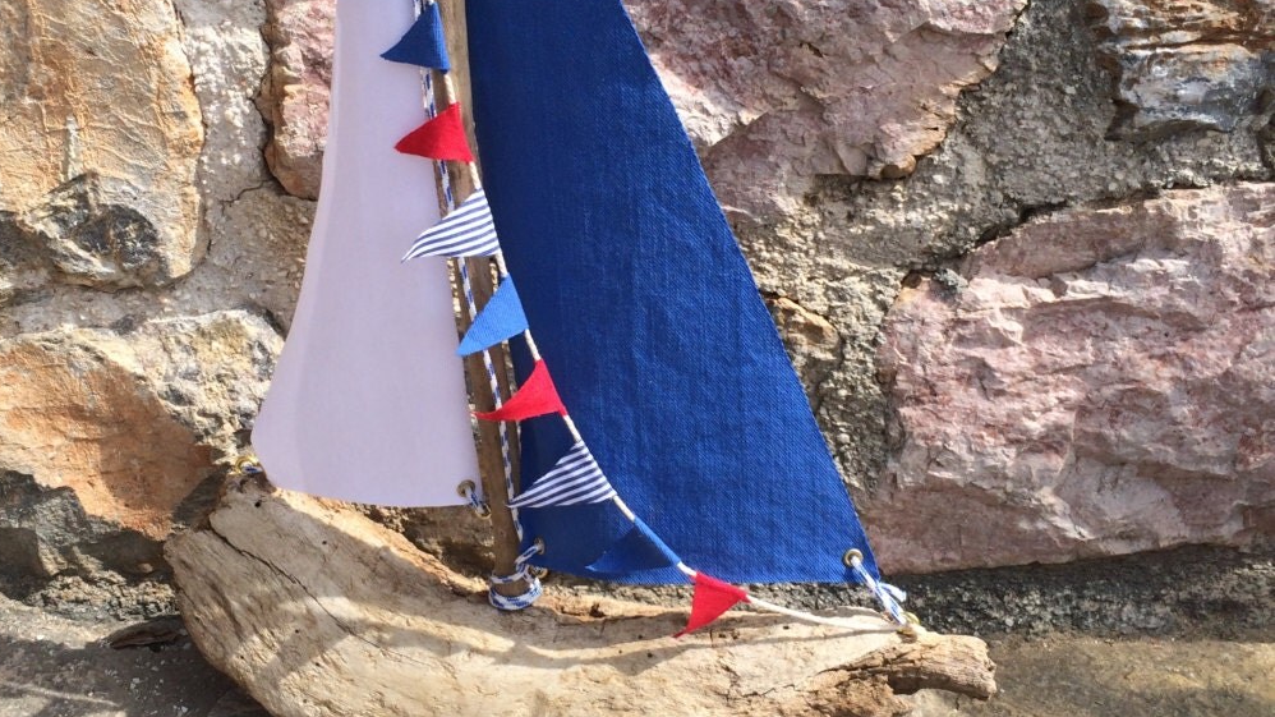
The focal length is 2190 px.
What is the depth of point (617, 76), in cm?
70.1
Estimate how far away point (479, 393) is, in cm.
73.5
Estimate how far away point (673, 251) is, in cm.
71.0
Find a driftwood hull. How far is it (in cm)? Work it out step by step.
Position in the image: (524, 669)
Edge pixels: (179, 600), (990, 692)
Size in the image = √((990 − 179)² + (692 − 600)²) = 816 px
Real size ≈ 27.3 cm
Depth = focal length × real size / size in the image = 2190 × 27.3 / 816 = 73.3 cm
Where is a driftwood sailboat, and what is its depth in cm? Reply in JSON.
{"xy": [524, 370], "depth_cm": 73.9}
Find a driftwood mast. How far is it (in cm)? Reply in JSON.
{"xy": [446, 84], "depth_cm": 71.1}
